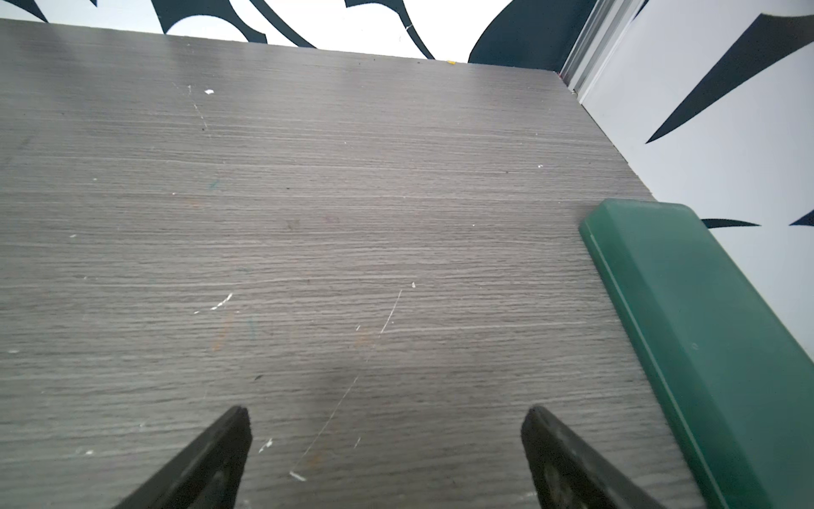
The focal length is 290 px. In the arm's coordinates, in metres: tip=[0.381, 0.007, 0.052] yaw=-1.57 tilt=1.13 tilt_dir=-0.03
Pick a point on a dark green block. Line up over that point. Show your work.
Dark green block: pixel (727, 366)
Going straight down, the gripper lands at: (378, 440)
Error right in the image ≈ 0.167 m
Error up in the image ≈ 0.026 m
Image right, in the arm's axes = (cos(yaw), sin(yaw)) = (cos(-1.57), sin(-1.57)) = (0.001, -1.000)
Image up, in the arm's axes = (-sin(yaw), cos(yaw)) = (1.000, 0.001)
Move = error right × image right + error up × image up = 0.167 × (0.001, -1.000) + 0.026 × (1.000, 0.001) = (0.026, -0.167) m
Goal = tip + move = (0.381, 0.007) + (0.026, -0.167) = (0.407, -0.160) m
Length of the move = √(0.026² + (-0.167)²) = 0.169 m
Lined up already (within 0.02 m)? 0.169 ≥ 0.02, so no
